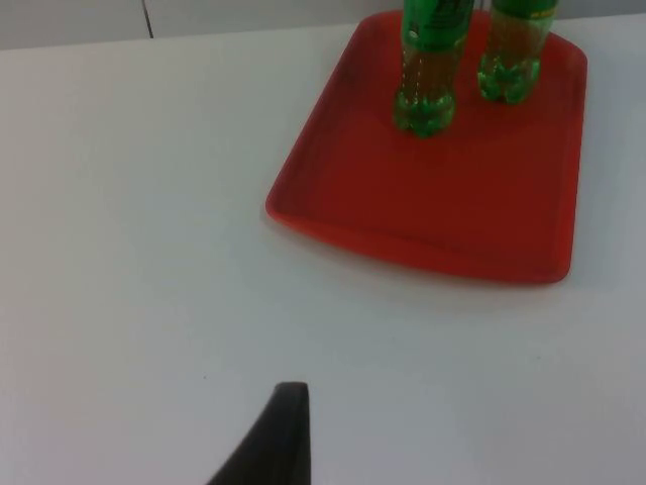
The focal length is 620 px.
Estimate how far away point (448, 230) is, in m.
0.528
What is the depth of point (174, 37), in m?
0.725
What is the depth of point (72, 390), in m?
0.436
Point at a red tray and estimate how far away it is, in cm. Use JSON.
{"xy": [474, 199], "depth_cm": 55.2}
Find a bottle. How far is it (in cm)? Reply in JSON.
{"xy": [434, 24], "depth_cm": 51.1}
